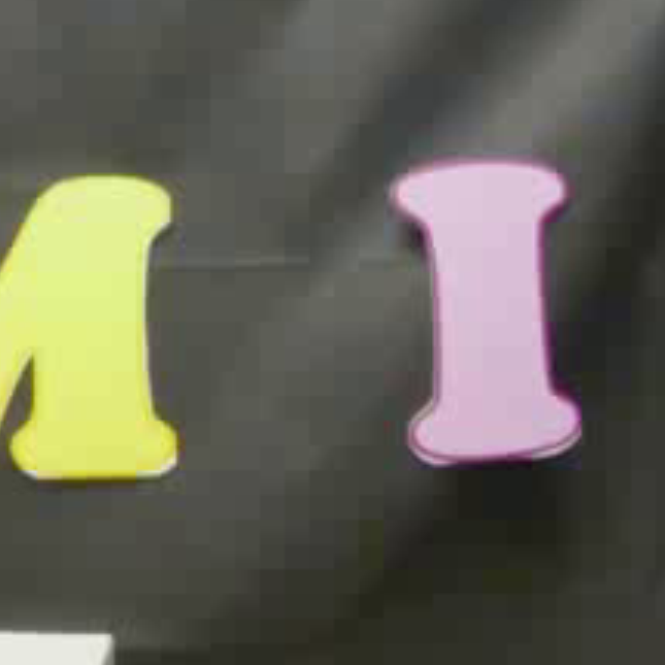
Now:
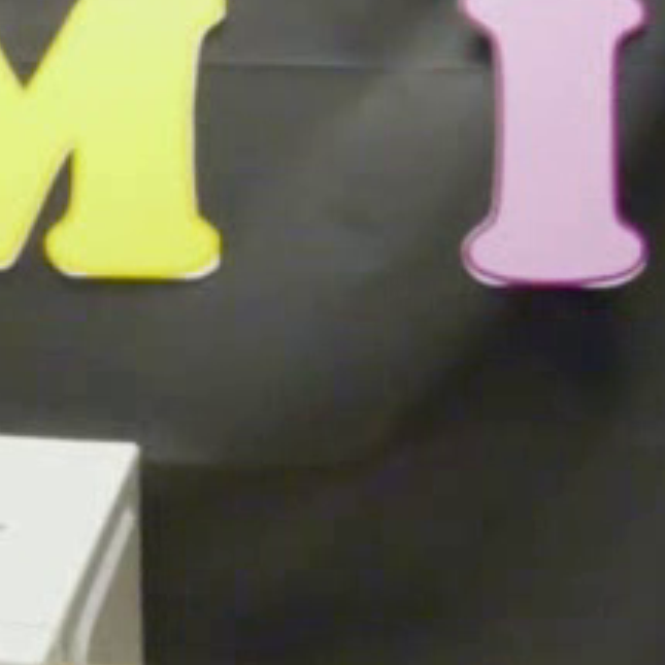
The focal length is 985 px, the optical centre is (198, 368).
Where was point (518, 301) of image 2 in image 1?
[463, 478]
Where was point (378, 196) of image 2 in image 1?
[325, 388]
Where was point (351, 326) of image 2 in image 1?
[306, 513]
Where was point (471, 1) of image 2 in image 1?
[403, 191]
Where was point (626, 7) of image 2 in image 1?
[548, 185]
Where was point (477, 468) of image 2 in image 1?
[437, 632]
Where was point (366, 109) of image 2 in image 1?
[309, 305]
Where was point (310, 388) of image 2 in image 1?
[271, 568]
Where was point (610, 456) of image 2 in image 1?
[564, 610]
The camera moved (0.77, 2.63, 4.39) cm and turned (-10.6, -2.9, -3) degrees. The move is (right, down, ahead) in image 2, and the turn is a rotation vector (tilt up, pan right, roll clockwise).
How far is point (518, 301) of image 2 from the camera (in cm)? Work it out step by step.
Match in image 1: (463, 478)
Lens distortion: too large to triangulate
Estimated depth ≈ 80.9 cm
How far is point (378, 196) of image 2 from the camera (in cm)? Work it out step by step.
Match in image 1: (325, 388)
Lens distortion: too large to triangulate
Estimated depth ≈ 80.2 cm
